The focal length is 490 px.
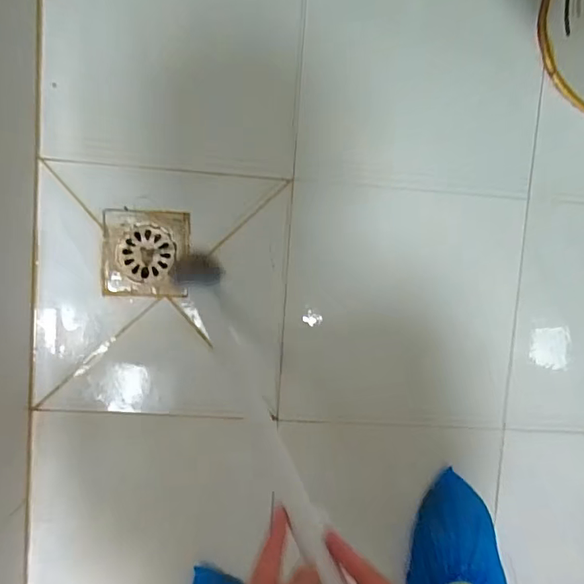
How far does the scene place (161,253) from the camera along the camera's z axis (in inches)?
23.57

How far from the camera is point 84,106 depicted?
574 mm

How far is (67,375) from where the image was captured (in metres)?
0.59

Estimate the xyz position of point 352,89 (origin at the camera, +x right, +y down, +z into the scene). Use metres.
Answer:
(0.078, -0.261, 0.644)

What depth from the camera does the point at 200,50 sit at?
0.56m

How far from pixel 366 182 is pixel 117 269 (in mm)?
343

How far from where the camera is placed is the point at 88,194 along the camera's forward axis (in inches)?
23.01

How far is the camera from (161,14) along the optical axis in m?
0.55

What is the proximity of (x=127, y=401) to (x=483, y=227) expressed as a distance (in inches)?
19.75

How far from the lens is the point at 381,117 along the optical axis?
0.65 m

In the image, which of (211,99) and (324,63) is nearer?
(211,99)

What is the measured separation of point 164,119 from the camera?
0.58 meters

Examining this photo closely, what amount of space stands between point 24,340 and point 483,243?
57.2cm

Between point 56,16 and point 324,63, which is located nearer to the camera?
point 56,16

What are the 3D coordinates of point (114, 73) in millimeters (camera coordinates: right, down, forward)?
(-201, -246, 568)

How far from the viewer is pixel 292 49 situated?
568mm

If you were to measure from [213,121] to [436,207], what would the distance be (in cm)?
30.6

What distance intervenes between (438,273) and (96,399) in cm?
46.9

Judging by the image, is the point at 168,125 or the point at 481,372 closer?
the point at 168,125

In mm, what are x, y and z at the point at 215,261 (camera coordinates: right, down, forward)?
(-93, -37, 601)

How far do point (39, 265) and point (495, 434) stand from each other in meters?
0.60
